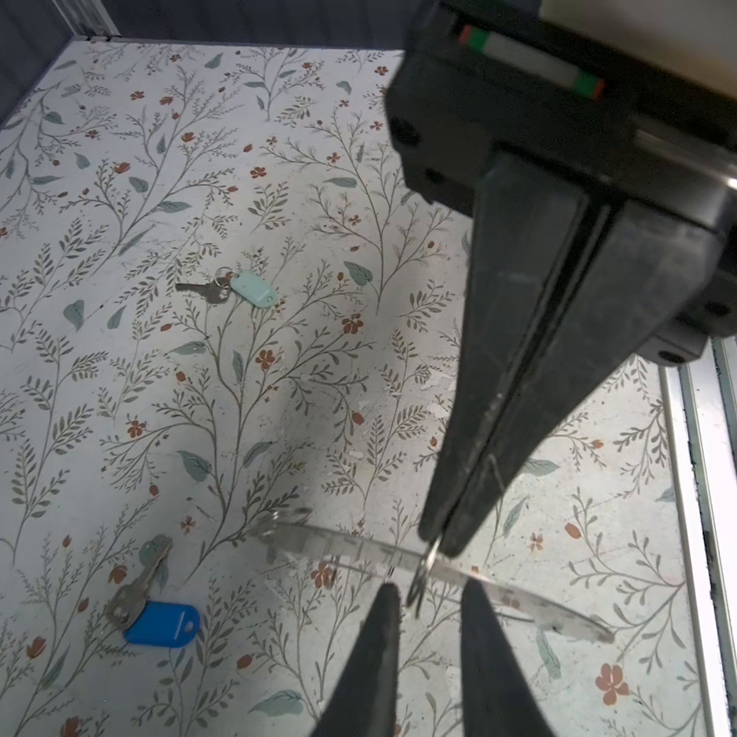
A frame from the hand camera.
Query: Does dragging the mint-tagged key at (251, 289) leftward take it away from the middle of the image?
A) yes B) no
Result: A)
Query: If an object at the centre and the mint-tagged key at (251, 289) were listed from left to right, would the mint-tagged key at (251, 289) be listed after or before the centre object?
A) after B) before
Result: B)
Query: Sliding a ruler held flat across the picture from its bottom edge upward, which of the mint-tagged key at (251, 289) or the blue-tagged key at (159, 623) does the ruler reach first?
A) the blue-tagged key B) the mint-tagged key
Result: A)
